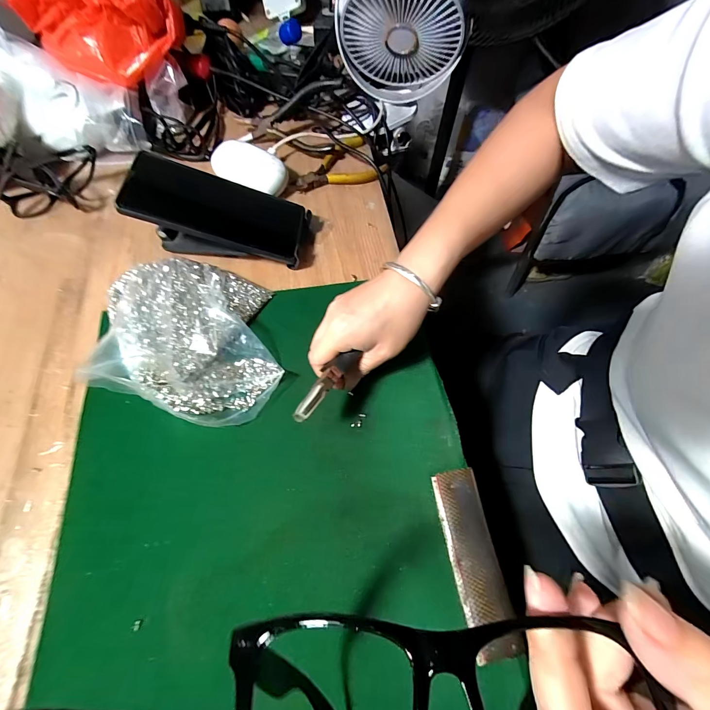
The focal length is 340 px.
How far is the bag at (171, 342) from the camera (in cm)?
30.8
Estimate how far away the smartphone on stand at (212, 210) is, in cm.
34.4
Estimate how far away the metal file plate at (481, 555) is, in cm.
24.7
